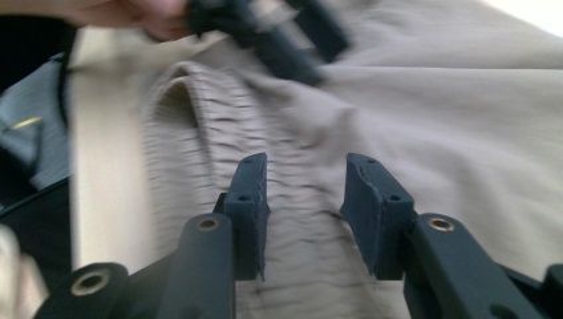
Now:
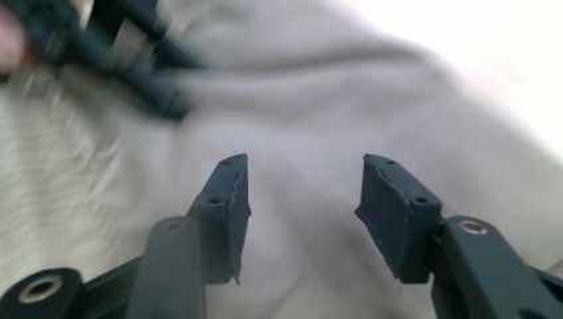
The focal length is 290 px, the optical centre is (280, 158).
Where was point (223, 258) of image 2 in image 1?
on the gripper
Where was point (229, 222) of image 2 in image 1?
on the gripper
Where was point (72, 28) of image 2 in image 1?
moved
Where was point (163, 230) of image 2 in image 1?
on the gripper
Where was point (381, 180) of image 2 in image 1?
on the gripper
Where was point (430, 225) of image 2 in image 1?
on the gripper
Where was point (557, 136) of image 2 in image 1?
out of view
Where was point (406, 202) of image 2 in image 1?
on the gripper
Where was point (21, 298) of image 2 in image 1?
on the gripper
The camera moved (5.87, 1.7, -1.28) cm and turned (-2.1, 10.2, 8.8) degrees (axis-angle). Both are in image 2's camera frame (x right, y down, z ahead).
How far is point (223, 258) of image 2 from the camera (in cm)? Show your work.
Same point in image 1: it moves with the camera, so can't triangulate
Depth by eye ≈ 7.2 cm
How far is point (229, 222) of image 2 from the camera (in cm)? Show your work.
Same point in image 1: it moves with the camera, so can't triangulate
Depth by eye ≈ 7.0 cm
